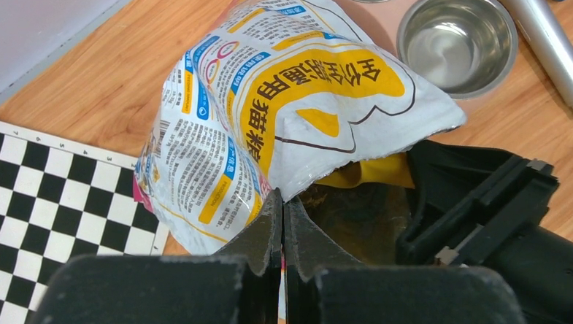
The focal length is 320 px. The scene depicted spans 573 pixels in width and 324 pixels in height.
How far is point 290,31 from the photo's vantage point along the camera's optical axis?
7.90 inches

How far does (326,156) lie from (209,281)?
122 mm

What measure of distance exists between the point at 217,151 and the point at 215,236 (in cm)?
5.7

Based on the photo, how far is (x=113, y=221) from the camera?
17.03 inches

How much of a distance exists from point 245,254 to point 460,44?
0.431 metres

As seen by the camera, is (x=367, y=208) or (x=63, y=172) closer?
(x=367, y=208)

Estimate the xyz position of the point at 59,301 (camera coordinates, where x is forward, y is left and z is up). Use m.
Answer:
(0.032, 0.023, -0.014)

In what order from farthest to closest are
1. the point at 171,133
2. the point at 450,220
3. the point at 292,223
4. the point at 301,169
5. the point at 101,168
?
the point at 101,168, the point at 171,133, the point at 450,220, the point at 301,169, the point at 292,223

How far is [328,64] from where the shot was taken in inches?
7.16

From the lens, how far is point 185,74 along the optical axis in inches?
8.89

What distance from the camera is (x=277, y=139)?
157 mm

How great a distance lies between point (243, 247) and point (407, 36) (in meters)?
0.381

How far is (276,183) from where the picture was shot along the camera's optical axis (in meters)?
0.149

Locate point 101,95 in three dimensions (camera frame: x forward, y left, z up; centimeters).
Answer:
(44.8, 26.6, 9.6)

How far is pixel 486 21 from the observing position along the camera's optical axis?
37.3cm

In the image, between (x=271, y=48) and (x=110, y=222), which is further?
(x=110, y=222)

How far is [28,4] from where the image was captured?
1.294ft

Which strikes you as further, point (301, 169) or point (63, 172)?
point (63, 172)

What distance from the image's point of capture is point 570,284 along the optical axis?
0.139 metres

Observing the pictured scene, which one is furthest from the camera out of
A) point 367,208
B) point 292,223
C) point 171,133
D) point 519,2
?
point 519,2

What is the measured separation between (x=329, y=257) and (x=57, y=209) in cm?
49.6

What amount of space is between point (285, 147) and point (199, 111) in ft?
0.312

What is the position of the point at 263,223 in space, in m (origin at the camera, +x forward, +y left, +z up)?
(0.103, 0.008, -0.020)
